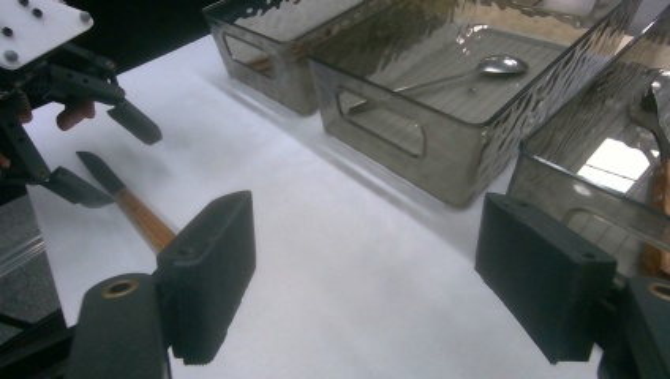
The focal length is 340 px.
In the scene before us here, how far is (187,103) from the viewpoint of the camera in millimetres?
385

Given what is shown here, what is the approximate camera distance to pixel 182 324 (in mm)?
66

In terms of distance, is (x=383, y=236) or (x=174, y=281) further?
(x=383, y=236)

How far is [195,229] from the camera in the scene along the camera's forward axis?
0.076m

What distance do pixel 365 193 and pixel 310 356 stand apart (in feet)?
0.401

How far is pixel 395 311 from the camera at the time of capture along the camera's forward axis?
0.201 metres

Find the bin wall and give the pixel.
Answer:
(395, 135)

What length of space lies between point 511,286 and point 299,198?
20.0cm

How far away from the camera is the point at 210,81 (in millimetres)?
412

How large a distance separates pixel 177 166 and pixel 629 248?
0.345 metres

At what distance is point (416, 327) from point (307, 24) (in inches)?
16.40

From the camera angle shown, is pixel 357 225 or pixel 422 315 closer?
pixel 422 315

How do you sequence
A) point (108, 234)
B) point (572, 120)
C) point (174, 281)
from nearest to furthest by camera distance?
point (174, 281), point (572, 120), point (108, 234)

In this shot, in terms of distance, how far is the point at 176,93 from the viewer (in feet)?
1.318

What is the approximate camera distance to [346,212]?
25.5cm

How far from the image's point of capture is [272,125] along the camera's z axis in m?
0.339

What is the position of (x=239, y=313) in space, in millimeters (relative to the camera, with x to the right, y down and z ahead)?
(-59, 77, 213)

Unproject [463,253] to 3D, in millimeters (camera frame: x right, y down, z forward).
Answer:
(83, 41, 221)
